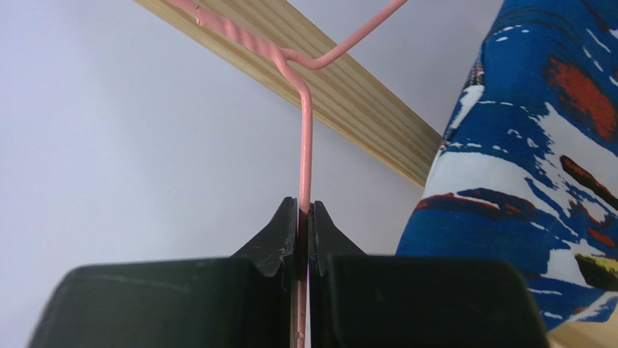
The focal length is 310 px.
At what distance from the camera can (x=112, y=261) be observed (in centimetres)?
34.2

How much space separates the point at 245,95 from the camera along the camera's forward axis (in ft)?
1.020

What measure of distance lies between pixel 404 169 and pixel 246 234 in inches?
8.61

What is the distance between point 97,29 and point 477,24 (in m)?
0.389

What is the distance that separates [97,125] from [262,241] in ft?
0.843

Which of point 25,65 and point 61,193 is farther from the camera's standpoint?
point 61,193

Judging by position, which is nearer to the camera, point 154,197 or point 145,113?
point 145,113

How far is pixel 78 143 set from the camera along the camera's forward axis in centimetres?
27.7

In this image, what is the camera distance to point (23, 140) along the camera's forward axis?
26.0 cm

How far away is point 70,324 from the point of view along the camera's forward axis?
3.1 centimetres

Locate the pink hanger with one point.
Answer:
[305,145]

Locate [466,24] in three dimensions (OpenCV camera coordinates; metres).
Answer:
(0.186, -0.171, 0.356)

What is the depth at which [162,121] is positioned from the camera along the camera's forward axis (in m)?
0.294

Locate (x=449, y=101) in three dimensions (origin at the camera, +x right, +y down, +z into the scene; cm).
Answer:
(18.7, -9.2, 40.0)

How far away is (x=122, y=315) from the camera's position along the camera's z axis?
0.031 m

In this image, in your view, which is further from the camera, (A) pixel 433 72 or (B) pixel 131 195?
(A) pixel 433 72

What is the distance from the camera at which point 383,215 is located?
0.464 m

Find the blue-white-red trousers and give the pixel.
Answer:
(522, 166)

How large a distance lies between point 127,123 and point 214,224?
0.480 ft
